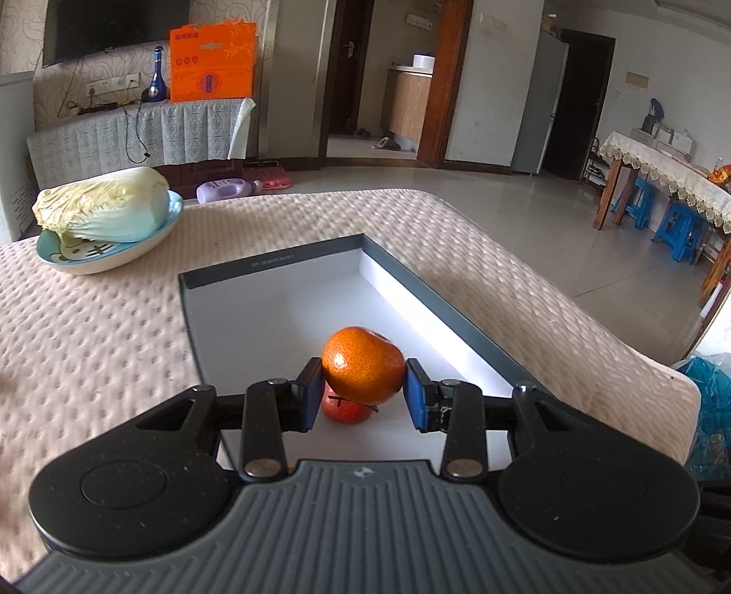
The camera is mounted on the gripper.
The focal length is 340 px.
Q: For the red fruit at pixel (346, 410) and the napa cabbage at pixel (103, 206), whose distance to the camera is larger? Answer in a sentence.
A: For the red fruit at pixel (346, 410) versus the napa cabbage at pixel (103, 206), the deeper object is the napa cabbage.
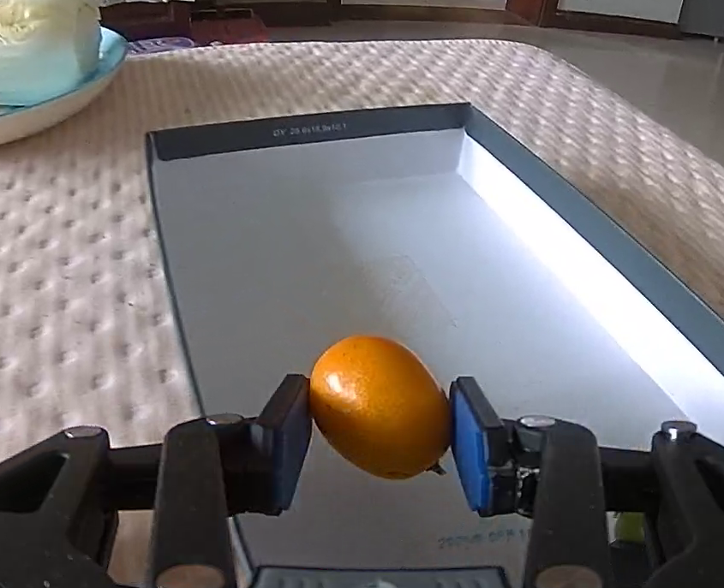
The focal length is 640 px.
Q: For the point at (398, 350) and the point at (623, 212), whose distance to the camera is larger? Answer in a sentence.
A: For the point at (398, 350) versus the point at (623, 212), the deeper object is the point at (623, 212).
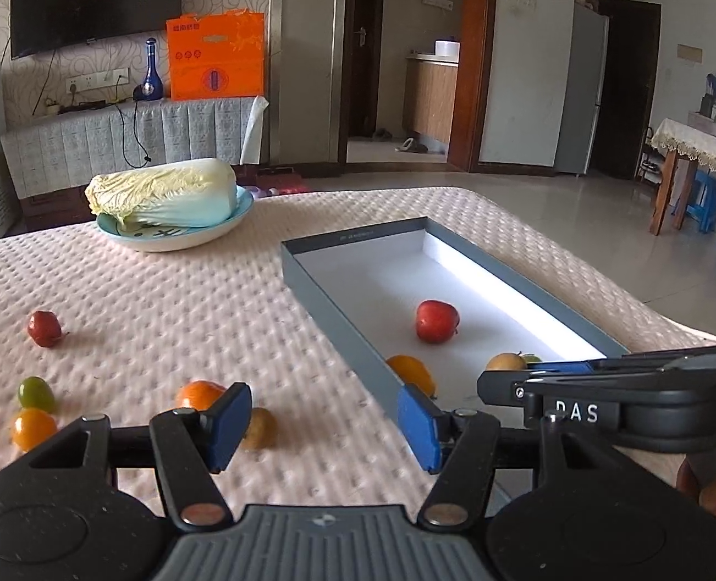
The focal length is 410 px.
Q: For the tray at pixel (327, 304) and the napa cabbage at pixel (165, 194), whose distance to the camera is larger? Answer in a sentence.
A: For the tray at pixel (327, 304) versus the napa cabbage at pixel (165, 194), the deeper object is the napa cabbage.
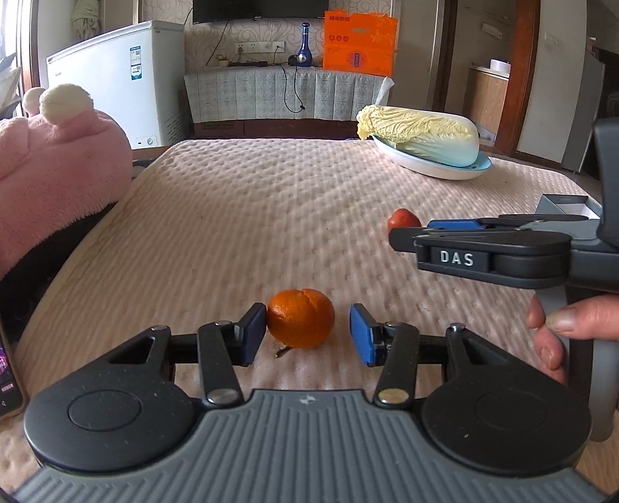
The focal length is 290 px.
Q: For the point at (326, 344) and the point at (102, 180), whose distance to the camera is larger? Answer in a sentence.
A: For the point at (326, 344) versus the point at (102, 180), the deeper object is the point at (102, 180).
